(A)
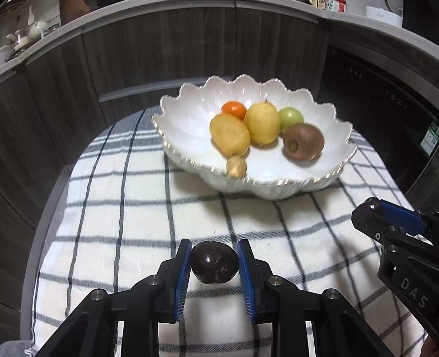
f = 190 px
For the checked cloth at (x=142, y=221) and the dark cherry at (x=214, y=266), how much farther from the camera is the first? About 4 inches.
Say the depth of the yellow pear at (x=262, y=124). About 10 inches.
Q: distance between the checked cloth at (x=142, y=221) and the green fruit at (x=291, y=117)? About 10 inches.
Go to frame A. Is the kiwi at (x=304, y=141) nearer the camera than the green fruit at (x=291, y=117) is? Yes.
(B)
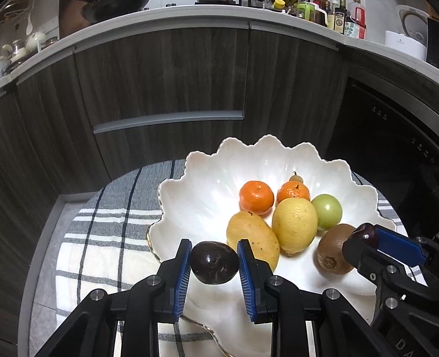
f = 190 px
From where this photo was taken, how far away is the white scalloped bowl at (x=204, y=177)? About 10 inches.
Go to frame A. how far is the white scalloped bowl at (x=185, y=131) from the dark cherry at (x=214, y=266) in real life About 9 inches.
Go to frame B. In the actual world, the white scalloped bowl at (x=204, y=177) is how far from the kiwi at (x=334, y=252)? About 7 inches.
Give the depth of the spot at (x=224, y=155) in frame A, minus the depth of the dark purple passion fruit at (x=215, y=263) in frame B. 7 inches.
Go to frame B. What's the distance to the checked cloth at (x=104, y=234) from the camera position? About 9 inches.
